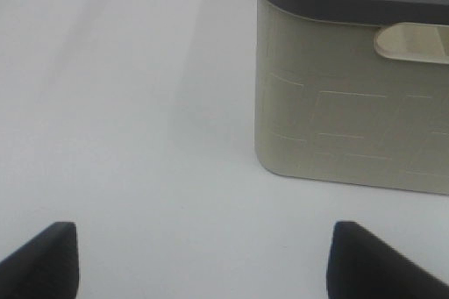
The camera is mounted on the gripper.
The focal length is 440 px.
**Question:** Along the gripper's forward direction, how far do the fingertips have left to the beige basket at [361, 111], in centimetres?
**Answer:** 21.5 cm

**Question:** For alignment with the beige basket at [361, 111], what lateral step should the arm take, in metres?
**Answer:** 0.125 m right

